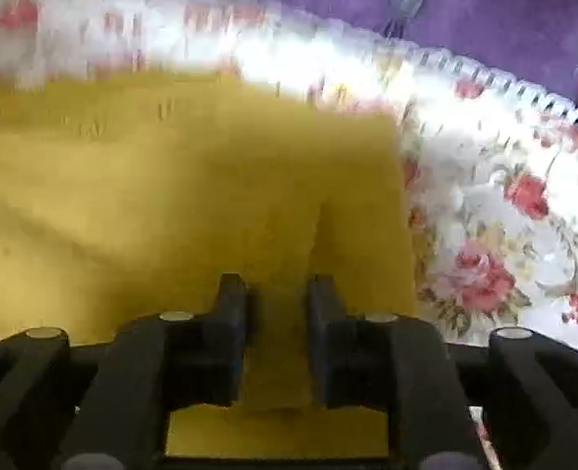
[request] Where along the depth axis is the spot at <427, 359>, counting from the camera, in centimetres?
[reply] 8.6 centimetres
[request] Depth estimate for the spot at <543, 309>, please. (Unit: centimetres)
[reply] 19.8 centimetres
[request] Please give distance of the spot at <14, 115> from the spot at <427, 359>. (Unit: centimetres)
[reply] 19.7 centimetres
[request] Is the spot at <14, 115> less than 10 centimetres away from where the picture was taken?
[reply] No
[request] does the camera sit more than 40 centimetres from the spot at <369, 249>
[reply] No
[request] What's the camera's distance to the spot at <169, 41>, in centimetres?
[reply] 26.6 centimetres
